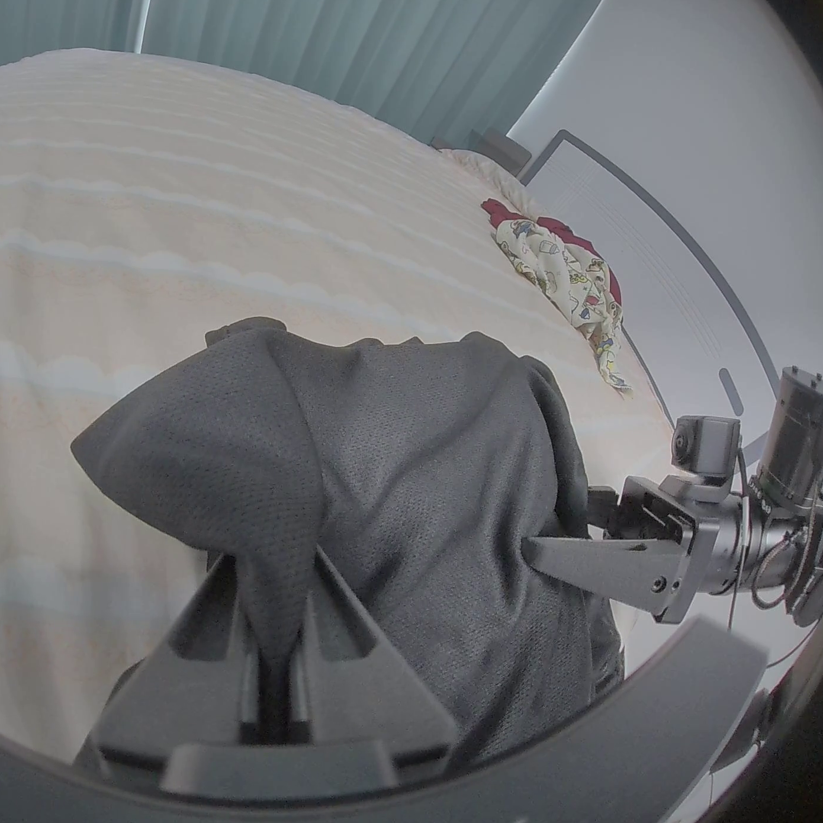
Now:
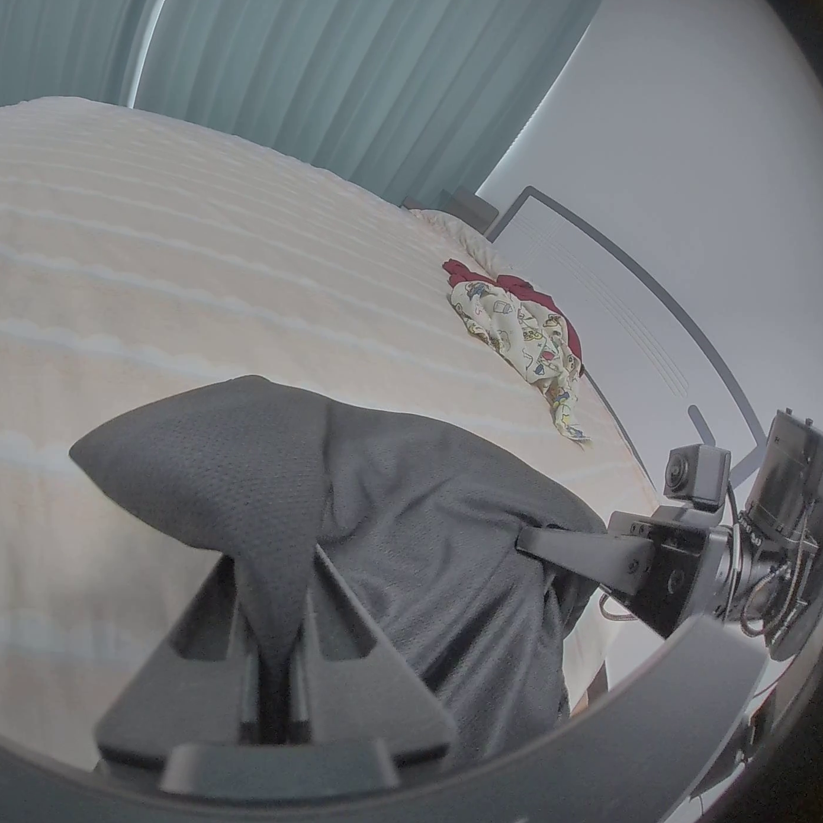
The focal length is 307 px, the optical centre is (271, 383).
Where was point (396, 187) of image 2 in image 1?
[424, 127]
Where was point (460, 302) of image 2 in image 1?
[506, 241]
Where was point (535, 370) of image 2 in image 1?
[581, 314]
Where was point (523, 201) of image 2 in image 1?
[557, 144]
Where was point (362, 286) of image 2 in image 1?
[413, 217]
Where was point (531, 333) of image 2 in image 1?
[576, 276]
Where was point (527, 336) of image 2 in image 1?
[573, 278]
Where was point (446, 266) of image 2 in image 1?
[484, 206]
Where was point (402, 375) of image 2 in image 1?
[466, 305]
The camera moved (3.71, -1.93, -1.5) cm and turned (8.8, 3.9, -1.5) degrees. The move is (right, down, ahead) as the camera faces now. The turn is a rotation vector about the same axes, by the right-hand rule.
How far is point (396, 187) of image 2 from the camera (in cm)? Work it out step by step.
Same point in image 1: (424, 127)
Lens distortion: too large to triangulate
Depth by eye ≈ 139.8 cm
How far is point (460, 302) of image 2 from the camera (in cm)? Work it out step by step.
Same point in image 1: (506, 241)
Lens distortion: too large to triangulate
Depth by eye ≈ 49.2 cm
